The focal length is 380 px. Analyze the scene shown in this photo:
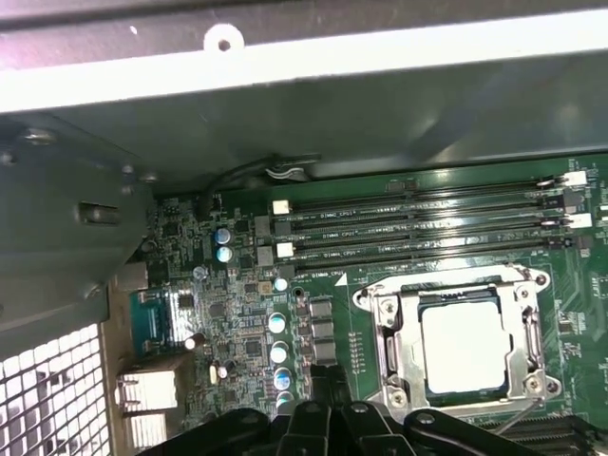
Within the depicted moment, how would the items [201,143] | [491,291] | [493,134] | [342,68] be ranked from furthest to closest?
[491,291] → [493,134] → [201,143] → [342,68]

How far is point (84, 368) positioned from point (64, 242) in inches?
2.75

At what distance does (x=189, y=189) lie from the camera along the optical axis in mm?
188

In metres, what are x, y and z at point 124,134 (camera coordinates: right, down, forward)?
(-0.047, -0.026, 0.098)

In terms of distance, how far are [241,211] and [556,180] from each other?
15.8 cm

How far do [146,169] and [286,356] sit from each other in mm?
114

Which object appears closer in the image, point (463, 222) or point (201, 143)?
point (201, 143)

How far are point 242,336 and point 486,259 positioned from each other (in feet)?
0.435

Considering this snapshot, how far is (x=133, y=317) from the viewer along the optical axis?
18.4 cm

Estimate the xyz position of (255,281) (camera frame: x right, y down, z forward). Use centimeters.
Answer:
(-2.6, 2.5, 19.5)

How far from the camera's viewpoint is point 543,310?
0.194m

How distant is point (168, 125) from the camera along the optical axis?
9.8 cm

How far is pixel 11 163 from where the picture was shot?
3.21 inches

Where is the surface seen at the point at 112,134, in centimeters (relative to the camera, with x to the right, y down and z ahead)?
(-4.9, -2.5, 9.6)

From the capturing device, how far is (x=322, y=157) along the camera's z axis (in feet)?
0.528

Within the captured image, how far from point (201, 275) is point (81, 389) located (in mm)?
72

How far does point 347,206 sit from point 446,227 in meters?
0.053

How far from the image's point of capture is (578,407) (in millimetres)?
193

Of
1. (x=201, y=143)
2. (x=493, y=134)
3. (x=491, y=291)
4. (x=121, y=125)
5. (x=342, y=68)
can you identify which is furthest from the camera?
(x=491, y=291)

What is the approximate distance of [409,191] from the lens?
0.638ft

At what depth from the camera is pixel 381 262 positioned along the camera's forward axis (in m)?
0.194

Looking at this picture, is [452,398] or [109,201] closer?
[109,201]

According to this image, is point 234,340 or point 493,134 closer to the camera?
point 493,134
